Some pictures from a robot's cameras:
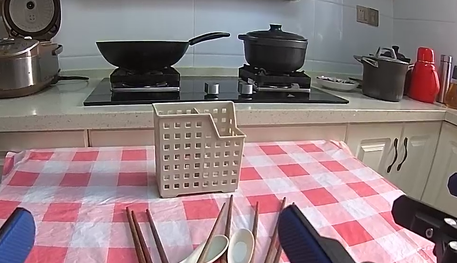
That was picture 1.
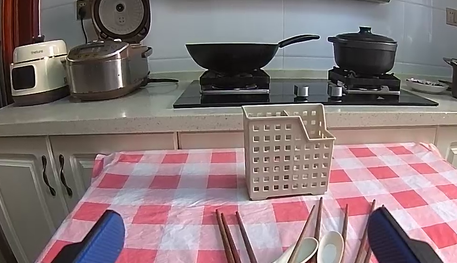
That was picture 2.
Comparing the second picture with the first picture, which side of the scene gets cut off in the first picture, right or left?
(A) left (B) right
(A)
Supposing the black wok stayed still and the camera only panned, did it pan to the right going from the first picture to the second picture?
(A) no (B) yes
(A)
